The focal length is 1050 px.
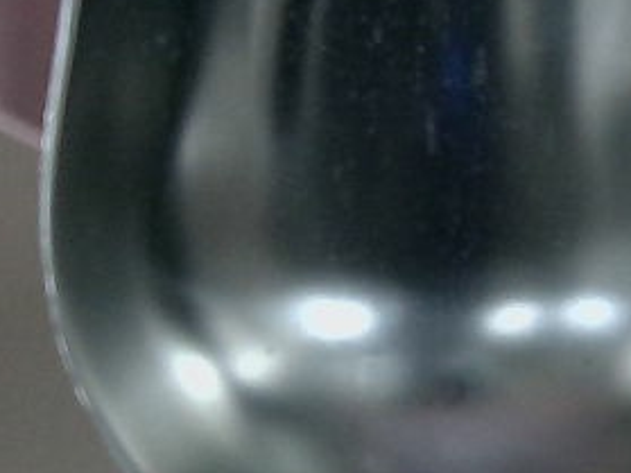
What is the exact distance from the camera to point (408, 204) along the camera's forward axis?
0.129 m

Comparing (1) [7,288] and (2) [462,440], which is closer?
(2) [462,440]

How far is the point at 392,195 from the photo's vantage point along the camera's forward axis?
12.9 cm

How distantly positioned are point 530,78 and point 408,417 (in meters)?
0.045

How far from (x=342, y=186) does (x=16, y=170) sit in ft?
0.527

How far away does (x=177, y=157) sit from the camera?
13.1cm

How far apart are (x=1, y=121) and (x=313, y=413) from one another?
0.182 feet

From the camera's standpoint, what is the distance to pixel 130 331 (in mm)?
131

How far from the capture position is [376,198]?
5.10 inches

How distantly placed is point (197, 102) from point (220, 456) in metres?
0.044

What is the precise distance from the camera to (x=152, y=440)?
0.429ft

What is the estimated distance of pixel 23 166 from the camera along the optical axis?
0.882 ft

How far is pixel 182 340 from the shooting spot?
0.431 feet

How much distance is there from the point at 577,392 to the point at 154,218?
5.7 centimetres

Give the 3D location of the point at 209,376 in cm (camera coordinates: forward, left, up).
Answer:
(13.1, 1.3, -1.7)

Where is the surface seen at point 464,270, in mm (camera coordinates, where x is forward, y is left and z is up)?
(130, -19, -4)

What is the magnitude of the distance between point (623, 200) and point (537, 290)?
0.016 meters

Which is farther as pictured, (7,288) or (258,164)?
(7,288)

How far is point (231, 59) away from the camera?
130 mm

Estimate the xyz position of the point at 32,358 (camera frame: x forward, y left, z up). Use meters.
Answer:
(0.321, 0.085, -0.037)

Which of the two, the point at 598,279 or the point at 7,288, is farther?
the point at 7,288
